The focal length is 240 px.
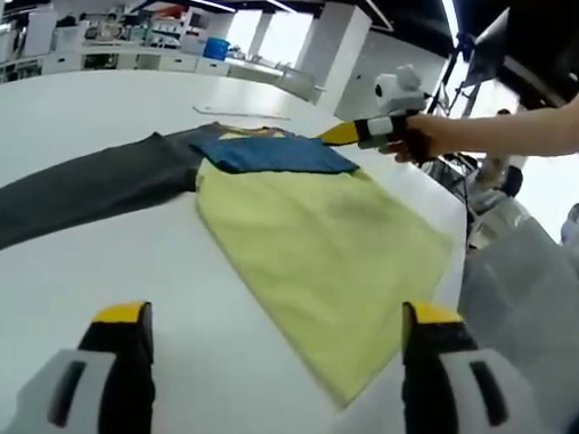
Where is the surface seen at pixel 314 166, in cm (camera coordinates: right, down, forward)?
(4.2, -8.4, 40.1)

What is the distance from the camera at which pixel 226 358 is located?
132 mm

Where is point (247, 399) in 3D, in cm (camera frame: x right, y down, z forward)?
(-2.3, 11.1, 11.5)

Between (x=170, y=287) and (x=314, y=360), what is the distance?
114mm

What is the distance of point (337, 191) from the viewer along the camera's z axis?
0.364 m

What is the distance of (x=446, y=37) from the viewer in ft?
9.290

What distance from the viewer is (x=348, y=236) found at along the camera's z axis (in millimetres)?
282

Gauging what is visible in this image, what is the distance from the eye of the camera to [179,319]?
0.139 meters

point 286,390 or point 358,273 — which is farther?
point 358,273

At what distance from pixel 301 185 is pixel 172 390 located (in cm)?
28.9

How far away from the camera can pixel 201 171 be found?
0.870ft

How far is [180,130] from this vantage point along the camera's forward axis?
359mm

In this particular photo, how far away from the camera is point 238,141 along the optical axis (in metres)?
0.374

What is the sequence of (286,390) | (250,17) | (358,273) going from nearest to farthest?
1. (286,390)
2. (358,273)
3. (250,17)

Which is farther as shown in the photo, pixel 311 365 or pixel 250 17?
pixel 250 17

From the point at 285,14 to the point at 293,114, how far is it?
20.264ft

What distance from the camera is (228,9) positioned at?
4.964 m

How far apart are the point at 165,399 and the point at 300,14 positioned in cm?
661.5

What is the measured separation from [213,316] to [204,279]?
3.2 centimetres

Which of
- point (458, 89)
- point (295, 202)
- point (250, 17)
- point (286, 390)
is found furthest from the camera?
point (250, 17)

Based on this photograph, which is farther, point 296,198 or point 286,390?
point 296,198

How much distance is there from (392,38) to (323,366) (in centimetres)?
592.6

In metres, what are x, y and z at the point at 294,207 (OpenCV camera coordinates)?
(0.006, -0.011, 0.281)
